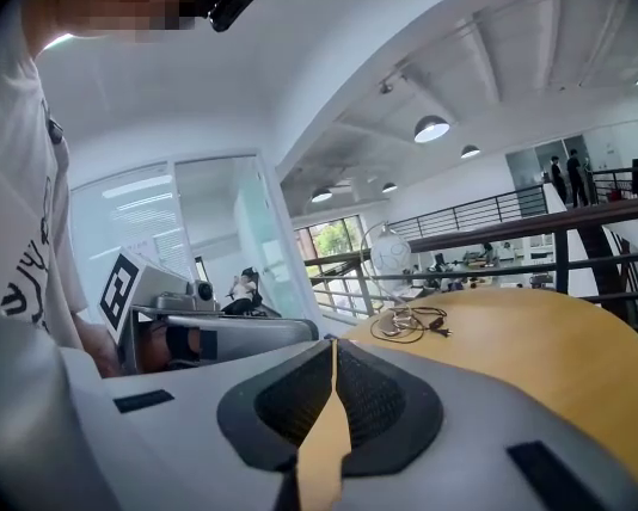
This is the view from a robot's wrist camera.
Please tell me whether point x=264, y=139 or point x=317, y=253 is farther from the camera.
Point x=317, y=253.
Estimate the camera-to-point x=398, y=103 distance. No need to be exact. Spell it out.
Two hundred seventy-three centimetres.
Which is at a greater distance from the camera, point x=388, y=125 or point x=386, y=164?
Point x=386, y=164.
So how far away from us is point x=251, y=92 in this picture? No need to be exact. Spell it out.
One hundred seventy centimetres.
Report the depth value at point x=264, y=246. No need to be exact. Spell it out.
Two hundred thirty-four centimetres.
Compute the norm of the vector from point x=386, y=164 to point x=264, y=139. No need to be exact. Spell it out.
Four hundred thirty-one centimetres.
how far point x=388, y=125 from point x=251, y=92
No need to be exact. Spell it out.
Three hundred sixteen centimetres.
